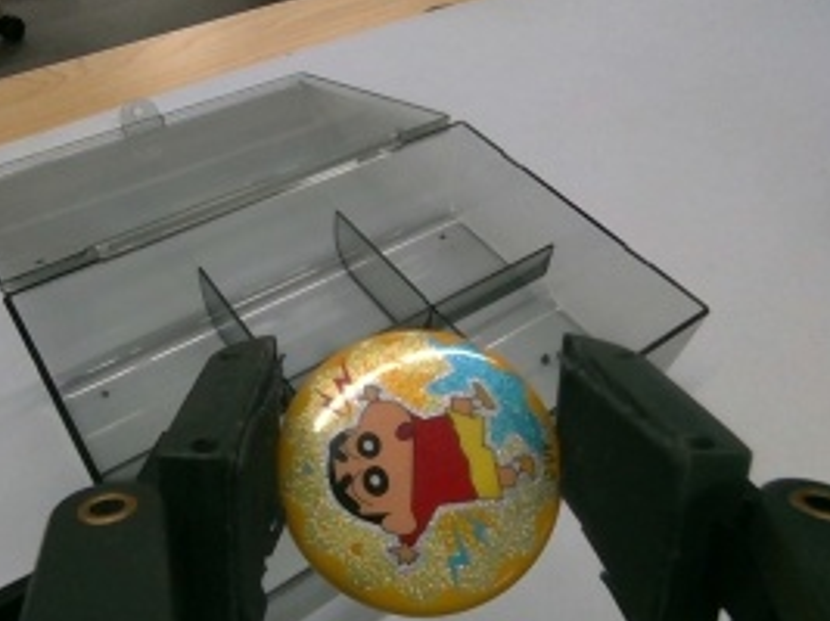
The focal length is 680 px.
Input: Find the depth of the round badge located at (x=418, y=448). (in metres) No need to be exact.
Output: I'd say 0.09 metres.
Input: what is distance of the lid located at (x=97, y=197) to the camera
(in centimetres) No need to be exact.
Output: Close to 29 centimetres.
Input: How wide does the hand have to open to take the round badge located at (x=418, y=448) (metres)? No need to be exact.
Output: roughly 0.04 metres
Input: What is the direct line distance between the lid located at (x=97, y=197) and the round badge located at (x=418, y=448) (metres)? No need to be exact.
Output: Looks like 0.25 metres.
